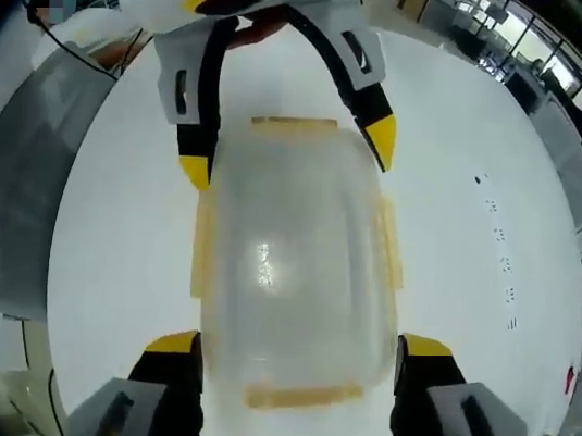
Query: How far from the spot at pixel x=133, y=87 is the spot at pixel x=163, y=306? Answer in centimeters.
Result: That's roughly 36.1 cm.
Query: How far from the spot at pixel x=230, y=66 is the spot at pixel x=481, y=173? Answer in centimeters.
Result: That's roughly 42.0 cm.
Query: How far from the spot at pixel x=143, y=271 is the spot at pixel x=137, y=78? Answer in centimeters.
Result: That's roughly 35.1 cm.
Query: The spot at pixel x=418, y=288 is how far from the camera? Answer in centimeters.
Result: It's 18.8 cm away.
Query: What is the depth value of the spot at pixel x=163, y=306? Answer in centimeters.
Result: About 16.9 cm from the camera.
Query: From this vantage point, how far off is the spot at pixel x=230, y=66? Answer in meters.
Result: About 0.293 m from the camera.
